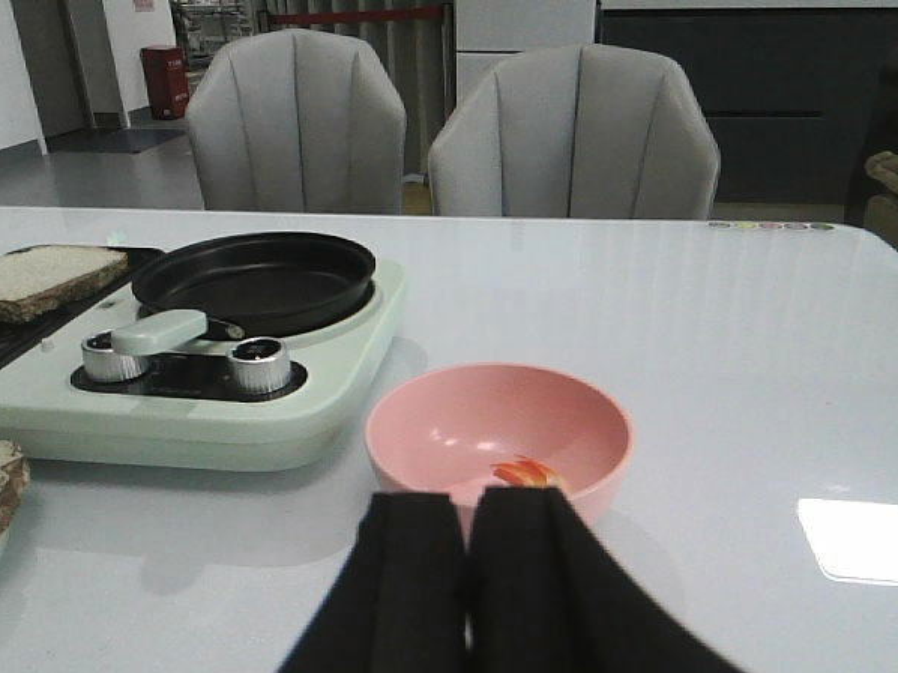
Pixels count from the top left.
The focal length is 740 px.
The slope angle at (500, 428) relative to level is 56°.
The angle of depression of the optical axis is 25°.
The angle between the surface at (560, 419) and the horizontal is 65°.
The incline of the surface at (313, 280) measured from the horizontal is 4°.
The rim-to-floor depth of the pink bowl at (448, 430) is 49 mm.
